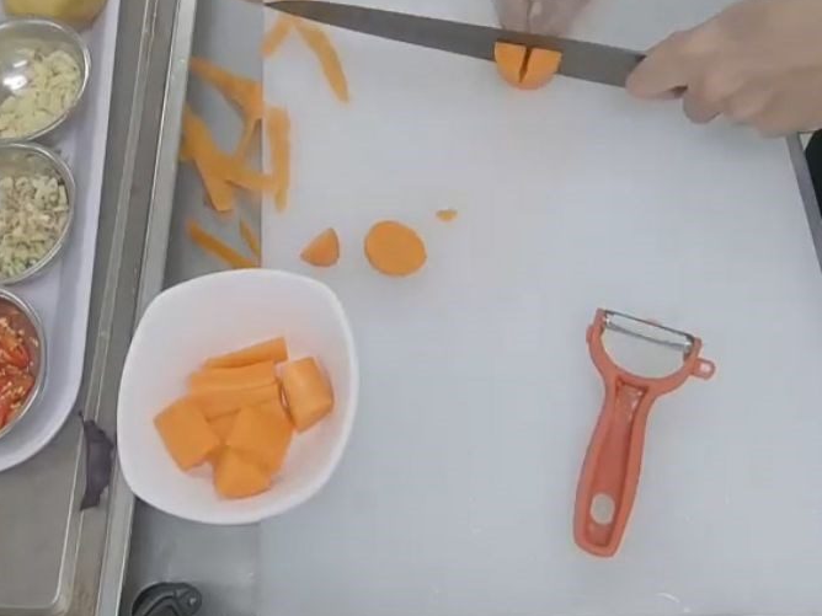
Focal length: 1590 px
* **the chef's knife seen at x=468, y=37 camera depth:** 92.3 cm
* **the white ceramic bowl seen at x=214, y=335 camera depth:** 82.8 cm
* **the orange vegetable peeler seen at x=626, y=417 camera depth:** 83.4 cm
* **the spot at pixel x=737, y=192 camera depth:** 91.1 cm
